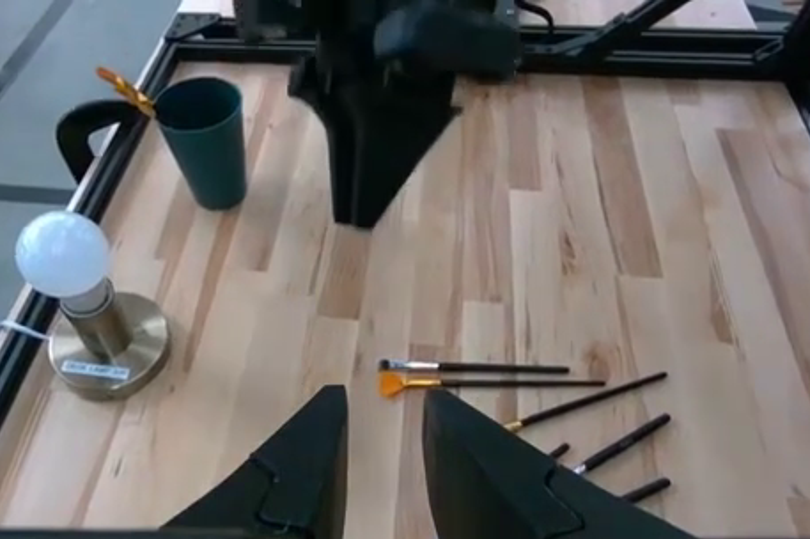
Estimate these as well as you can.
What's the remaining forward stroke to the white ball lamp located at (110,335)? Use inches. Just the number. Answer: 12.6
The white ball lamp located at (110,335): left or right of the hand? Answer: left
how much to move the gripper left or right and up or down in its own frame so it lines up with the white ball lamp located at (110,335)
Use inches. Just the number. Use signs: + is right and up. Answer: [-7.3, -4.1]
